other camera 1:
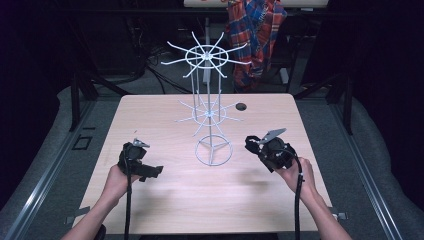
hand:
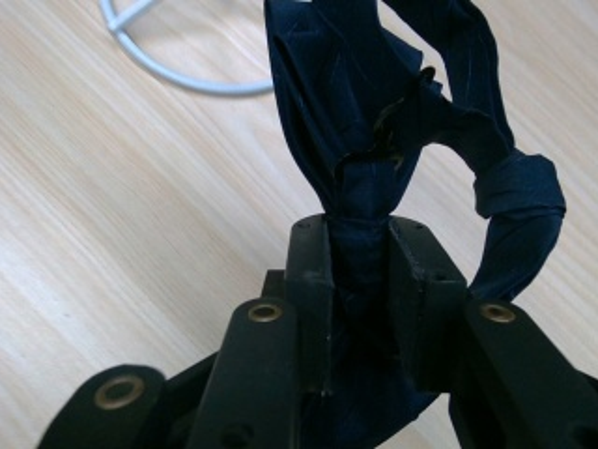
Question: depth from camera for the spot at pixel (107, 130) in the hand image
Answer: 21.0 cm

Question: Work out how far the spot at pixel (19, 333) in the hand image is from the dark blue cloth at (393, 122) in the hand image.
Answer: 18.2 cm

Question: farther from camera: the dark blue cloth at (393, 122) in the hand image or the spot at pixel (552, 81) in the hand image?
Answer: The spot at pixel (552, 81) in the hand image

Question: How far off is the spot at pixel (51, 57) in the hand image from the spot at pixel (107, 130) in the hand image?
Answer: 5.0 cm

